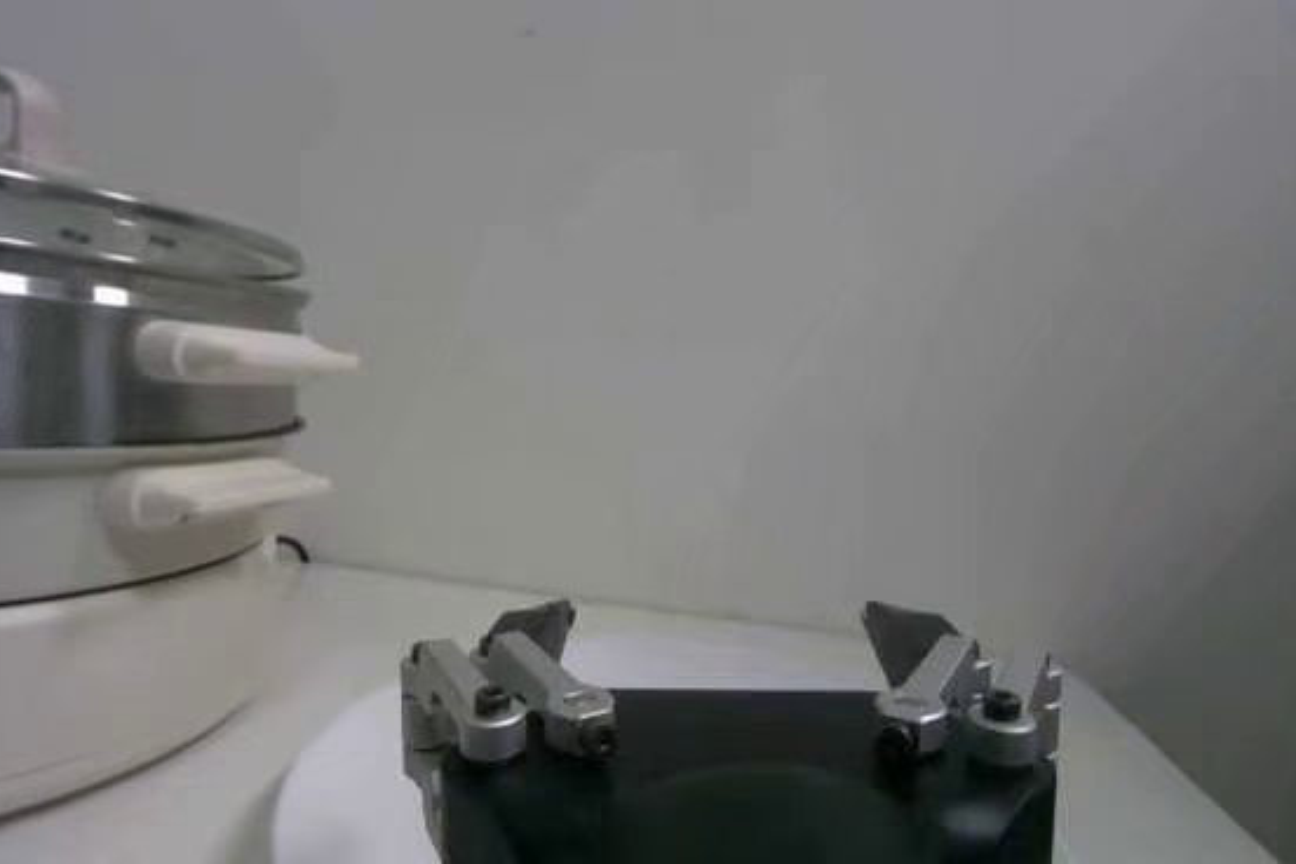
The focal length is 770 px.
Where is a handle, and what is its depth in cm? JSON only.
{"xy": [189, 353], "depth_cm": 29.4}
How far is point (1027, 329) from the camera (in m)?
0.594
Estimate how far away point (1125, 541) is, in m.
0.601
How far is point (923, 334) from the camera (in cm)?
60.3
